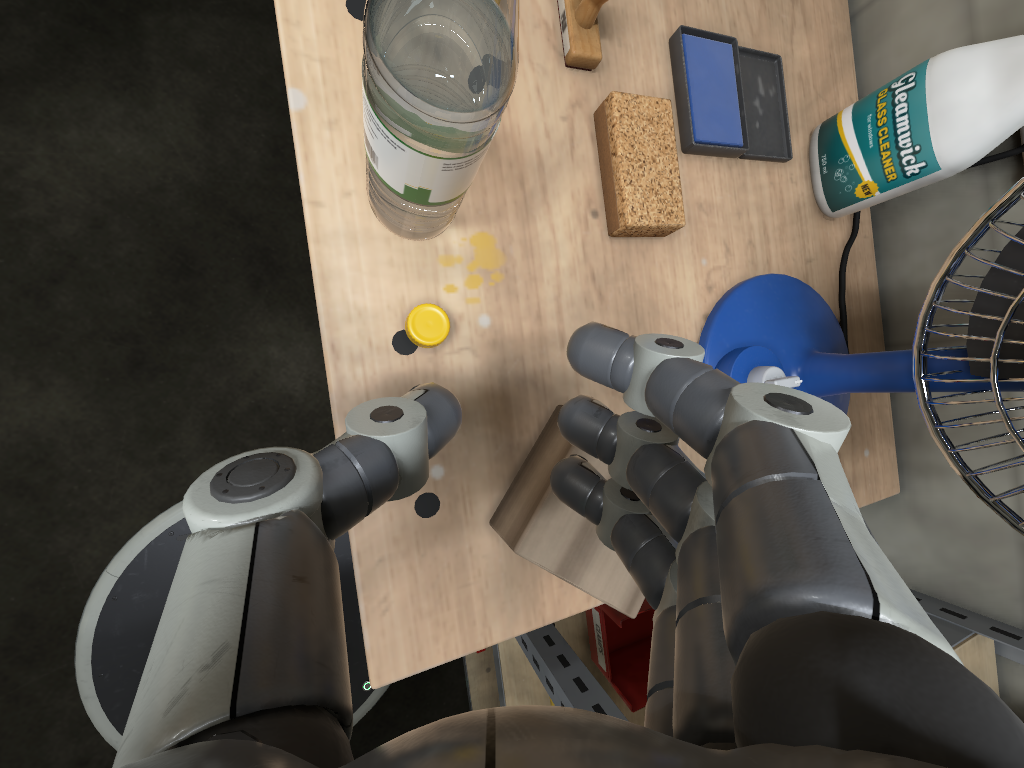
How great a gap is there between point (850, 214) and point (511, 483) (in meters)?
0.51

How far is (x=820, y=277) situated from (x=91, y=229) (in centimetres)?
142.1

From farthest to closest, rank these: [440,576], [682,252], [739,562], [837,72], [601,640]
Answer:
[601,640] > [837,72] > [682,252] > [440,576] > [739,562]

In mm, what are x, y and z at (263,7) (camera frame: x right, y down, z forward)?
(-658, -997, 1032)

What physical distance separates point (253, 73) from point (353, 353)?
122.9 centimetres

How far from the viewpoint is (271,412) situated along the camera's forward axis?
1.02 metres

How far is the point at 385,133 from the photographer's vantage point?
17.8 cm

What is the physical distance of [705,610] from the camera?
7.7 cm

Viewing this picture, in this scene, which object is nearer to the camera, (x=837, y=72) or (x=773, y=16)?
(x=773, y=16)

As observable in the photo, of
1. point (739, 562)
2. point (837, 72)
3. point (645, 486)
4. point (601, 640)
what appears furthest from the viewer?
point (601, 640)

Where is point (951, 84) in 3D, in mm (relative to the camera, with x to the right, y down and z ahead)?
(369, -251, 327)

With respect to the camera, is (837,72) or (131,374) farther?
(131,374)

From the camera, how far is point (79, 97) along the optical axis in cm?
90.2

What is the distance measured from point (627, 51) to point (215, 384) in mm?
1096

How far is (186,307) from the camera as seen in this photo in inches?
37.86

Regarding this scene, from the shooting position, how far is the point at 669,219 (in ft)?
1.09

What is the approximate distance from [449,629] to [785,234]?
50.1 centimetres

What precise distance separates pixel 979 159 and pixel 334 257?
0.54 metres

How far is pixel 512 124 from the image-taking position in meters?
0.32

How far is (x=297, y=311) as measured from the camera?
3.425 ft

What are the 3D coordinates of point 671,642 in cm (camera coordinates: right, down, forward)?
(4.1, 6.7, 10.1)

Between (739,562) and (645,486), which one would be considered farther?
(645,486)

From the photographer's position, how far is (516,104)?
31.7 centimetres
